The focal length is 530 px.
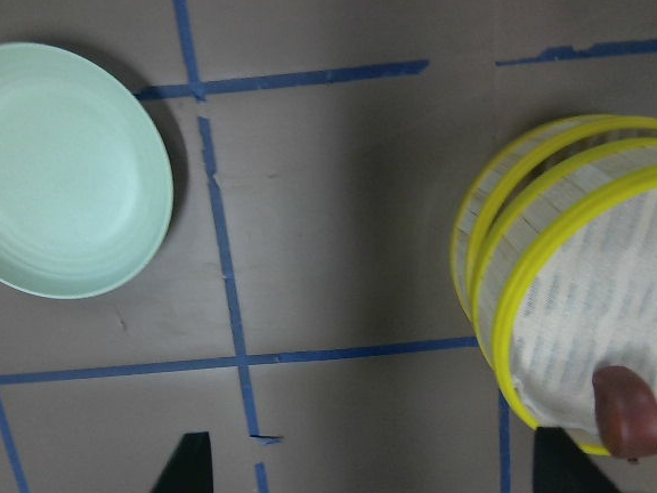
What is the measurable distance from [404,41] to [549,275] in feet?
0.75

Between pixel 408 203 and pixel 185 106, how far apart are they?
0.21 metres

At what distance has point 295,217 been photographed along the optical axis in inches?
19.04

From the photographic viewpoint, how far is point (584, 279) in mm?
365

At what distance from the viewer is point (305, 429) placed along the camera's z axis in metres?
0.53

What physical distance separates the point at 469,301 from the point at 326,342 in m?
0.16

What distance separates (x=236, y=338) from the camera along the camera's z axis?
509mm

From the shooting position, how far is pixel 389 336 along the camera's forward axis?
20.08 inches

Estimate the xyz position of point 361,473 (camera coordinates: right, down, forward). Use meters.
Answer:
(0.033, 0.233, 0.541)

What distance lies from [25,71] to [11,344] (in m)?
0.26

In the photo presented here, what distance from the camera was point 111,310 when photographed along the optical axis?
0.50 metres

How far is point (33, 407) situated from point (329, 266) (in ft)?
1.09

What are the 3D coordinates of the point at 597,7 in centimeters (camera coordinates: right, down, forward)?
(22.4, -19.9, 44.2)

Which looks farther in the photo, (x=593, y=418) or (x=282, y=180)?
(x=282, y=180)

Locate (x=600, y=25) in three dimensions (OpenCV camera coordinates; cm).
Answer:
(22.8, -18.5, 44.6)

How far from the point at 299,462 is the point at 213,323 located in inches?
6.75

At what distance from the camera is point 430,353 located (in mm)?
513

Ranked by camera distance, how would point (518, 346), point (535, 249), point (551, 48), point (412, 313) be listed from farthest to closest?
point (412, 313), point (551, 48), point (518, 346), point (535, 249)

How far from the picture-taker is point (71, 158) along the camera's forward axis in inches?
18.39

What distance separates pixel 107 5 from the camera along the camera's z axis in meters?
0.45

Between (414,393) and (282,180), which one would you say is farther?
(414,393)

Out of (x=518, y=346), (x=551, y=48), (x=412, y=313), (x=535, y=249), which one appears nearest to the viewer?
(x=535, y=249)

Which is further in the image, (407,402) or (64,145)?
(407,402)
